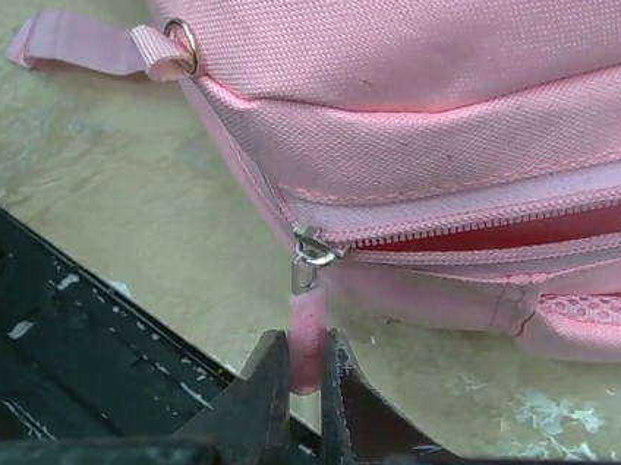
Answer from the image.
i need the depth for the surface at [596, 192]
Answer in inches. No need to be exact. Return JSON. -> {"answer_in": 5}
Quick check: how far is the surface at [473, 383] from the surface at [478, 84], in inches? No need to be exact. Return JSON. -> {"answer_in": 5}
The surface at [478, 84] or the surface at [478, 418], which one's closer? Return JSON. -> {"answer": "surface at [478, 84]"}
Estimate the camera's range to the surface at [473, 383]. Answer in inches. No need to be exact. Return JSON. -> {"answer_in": 8}
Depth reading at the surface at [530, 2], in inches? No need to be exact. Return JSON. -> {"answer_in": 4}
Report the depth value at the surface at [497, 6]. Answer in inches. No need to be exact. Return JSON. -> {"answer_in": 4}
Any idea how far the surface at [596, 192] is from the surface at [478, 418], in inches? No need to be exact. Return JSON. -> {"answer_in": 4}
